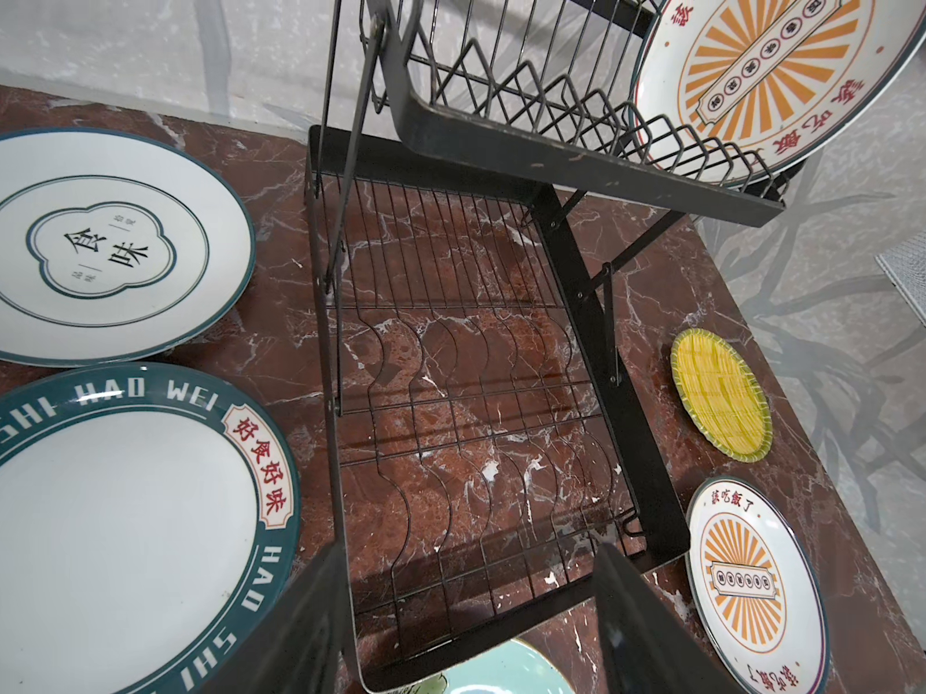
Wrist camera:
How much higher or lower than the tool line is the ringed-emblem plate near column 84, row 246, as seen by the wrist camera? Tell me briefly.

Around 1.8 cm up, I think.

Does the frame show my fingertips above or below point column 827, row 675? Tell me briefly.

The fingertips appear above point column 827, row 675 in the frame.

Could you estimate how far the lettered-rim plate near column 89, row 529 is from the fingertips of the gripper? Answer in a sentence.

The gap is 27.1 cm.

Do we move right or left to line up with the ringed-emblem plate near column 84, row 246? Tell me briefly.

Left!

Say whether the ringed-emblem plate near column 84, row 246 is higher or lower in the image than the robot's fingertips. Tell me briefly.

The ringed-emblem plate near column 84, row 246 is higher in the image.

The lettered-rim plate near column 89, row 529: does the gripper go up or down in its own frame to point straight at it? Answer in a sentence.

Shift down.

